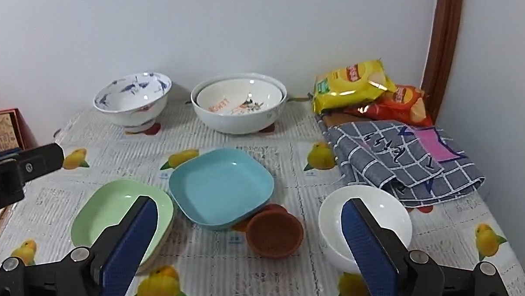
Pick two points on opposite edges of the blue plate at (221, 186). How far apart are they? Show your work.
Physical size ≈ 14.0 cm
Edge pixels: (181, 209), (259, 163)
Size in pixels = √((259 − 181)² + (209 − 163)²) = 91 px
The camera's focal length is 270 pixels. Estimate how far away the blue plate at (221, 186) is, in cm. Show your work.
Distance = focal length × physical size ÷ size in pixels = 270 × 14.0 ÷ 91 = 41.5 cm
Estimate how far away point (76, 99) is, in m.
0.64
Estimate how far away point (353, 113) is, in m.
0.57
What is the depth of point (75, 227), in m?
0.30
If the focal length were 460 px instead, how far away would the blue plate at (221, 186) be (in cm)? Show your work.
Distance = focal length × physical size ÷ size in pixels = 460 × 14.0 ÷ 91 = 70.8 cm
